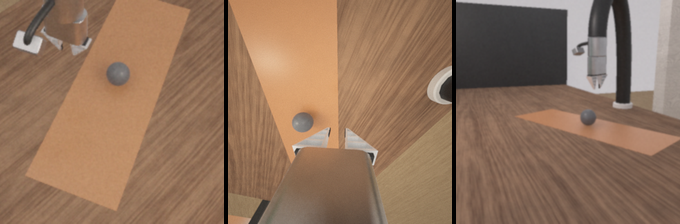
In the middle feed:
Input: Of the point at [387, 165] and the ball at [302, 122], which one is farther from the camera?
Output: The point at [387, 165]
Input: Depth reading at the point at [297, 95] (centimeters)?
Output: Approx. 25.0 cm
Input: Is the distance from the camera to the point at [321, 52] greater than the distance to the point at [279, 97]?
Output: No
Input: Between the point at [399, 117] and the ball at [302, 122], how far is it (centimeters)?
Output: Approx. 27.8 cm
Input: Measure how far the point at [297, 95] and the point at [321, 52] are from each other. I need it in centimeters.
Output: Approx. 12.4 cm
Input: From where this photo was taken, how far away is the point at [413, 118] (centimeters)?
Output: Approx. 27.6 cm
